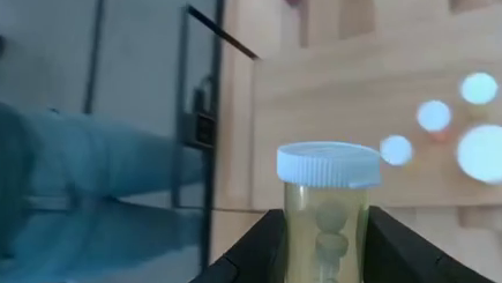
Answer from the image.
For alignment with the pale round cap at pixel (489, 147), is a rightward move of the end effector required?
=> yes
The white bottle cap at pixel (317, 164) relative to the end effector axis, up/down, as seen from the wrist camera? I need it in millimeters.
=> Estimate: 22 millimetres up.
Range to the white bottle cap at pixel (317, 164)? I need it in millimeters.
=> Maybe 93 millimetres.
